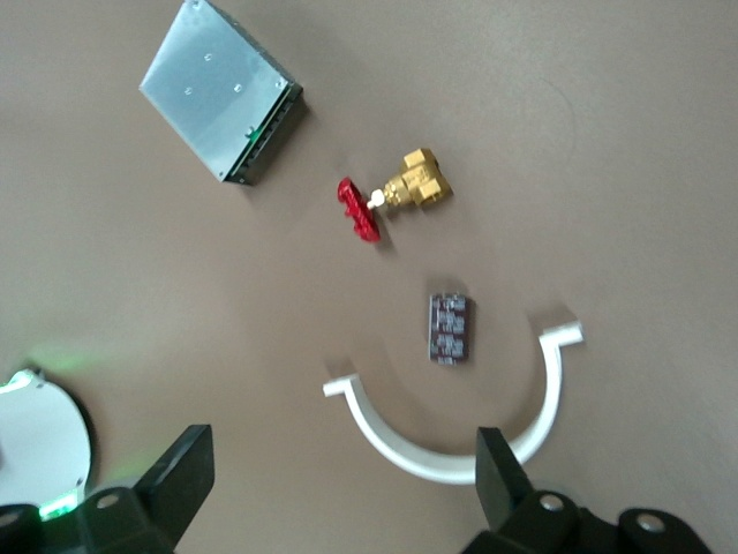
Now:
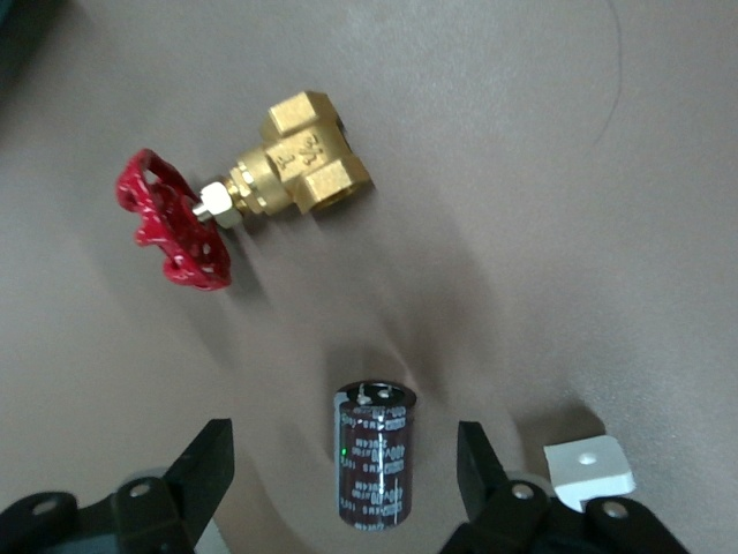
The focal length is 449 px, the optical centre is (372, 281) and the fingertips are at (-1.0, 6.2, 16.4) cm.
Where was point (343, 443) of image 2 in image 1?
[433, 318]
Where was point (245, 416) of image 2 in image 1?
[380, 313]
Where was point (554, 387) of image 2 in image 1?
[548, 296]
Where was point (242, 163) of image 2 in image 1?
[390, 181]
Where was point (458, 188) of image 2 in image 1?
[495, 192]
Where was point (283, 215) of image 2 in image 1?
[407, 207]
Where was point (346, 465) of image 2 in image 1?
[434, 328]
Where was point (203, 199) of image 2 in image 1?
[372, 198]
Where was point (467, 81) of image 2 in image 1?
[499, 140]
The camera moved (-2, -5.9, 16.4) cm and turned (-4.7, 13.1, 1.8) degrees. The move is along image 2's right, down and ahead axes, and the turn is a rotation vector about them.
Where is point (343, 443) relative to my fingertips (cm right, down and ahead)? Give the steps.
Same point in image 1: (433, 318)
Lens distortion: small
Without the rotation = (433, 318) rotated by (4.7, -13.1, -1.8) degrees = (330, 281)
Disparity in y = 281 - 443 = -162 px
Pixels from centre = 281 - 281 = 0 px
Depth = (focal length * move down - pixels from centre * move ahead) / disparity = (449 * (-5.9) - 0 * 16.4) / (-162) = (-2649.1 - 0) / (-162) = -2649.1 / (-162) = 16.4 cm
Right of the camera = (x - centre x) * depth / focal length = (343 - 372) * 16.4 / 449 = -1.1 cm
Down from the camera = (y - centre y) * depth / focal length = (443 - 281) * 16.4 / 449 = 5.9 cm
Offset = (right, down, depth) - fingertips = (-1.1, 5.9, 16.4) - (-1.0, 6.2, 16.4) = (-0.1, -0.3, 0.0) cm
Would the fingertips close on that exact spot? yes
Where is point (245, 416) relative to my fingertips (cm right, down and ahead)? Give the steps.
Same point in image 1: (380, 313)
Lens distortion: small
Without the rotation = (380, 313) rotated by (4.7, -13.1, -1.8) degrees = (276, 278)
Disparity in y = 278 - 416 = -138 px
Pixels from centre = 278 - 281 = -3 px
Depth = (focal length * move down - pixels from centre * move ahead) / disparity = (449 * (-5.9) - (-3) * 16.4) / (-138) = (-2649.1 - (-49.2)) / (-138) = -2599.9 / (-138) = 18.8 cm
Right of the camera = (x - centre x) * depth / focal length = (245 - 372) * 18.8 / 449 = -5.3 cm
Down from the camera = (y - centre y) * depth / focal length = (416 - 281) * 18.8 / 449 = 5.7 cm
Offset = (right, down, depth) - fingertips = (-5.3, 5.7, 18.8) - (-1.0, 6.2, 16.4) = (-4.3, -0.5, 2.4) cm
Would the fingertips close on that exact spot? no
